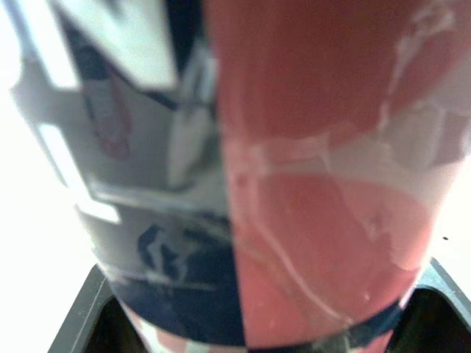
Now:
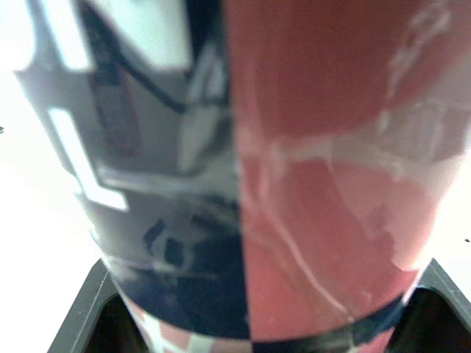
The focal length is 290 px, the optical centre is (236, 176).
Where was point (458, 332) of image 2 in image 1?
on the gripper
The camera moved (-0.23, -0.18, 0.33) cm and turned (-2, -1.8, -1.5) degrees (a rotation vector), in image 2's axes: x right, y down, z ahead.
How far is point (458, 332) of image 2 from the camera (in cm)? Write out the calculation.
In image 1: it moves with the camera, so can't triangulate
Depth by eye: about 5.9 cm
